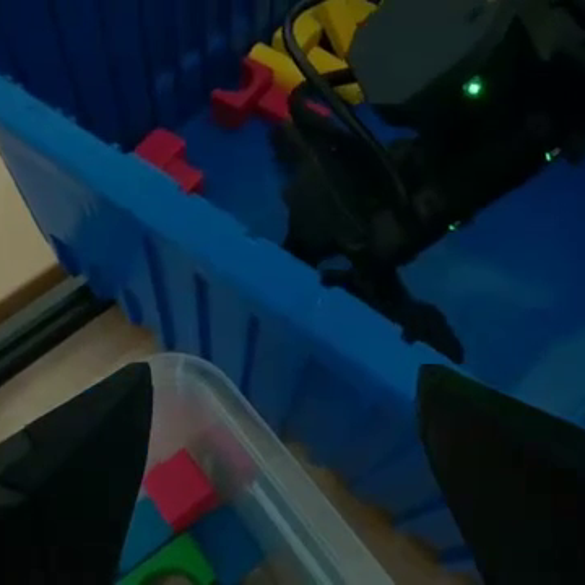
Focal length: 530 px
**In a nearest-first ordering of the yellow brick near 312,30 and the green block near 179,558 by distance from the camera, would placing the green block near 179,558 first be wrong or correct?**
correct

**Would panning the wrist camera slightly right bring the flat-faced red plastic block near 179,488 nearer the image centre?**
no

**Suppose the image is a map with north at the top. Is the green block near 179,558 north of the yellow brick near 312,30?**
no

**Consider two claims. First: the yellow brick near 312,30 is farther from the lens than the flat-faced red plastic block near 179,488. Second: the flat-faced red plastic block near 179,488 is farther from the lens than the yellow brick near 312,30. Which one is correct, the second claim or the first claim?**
the first claim

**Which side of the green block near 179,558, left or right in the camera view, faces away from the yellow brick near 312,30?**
left

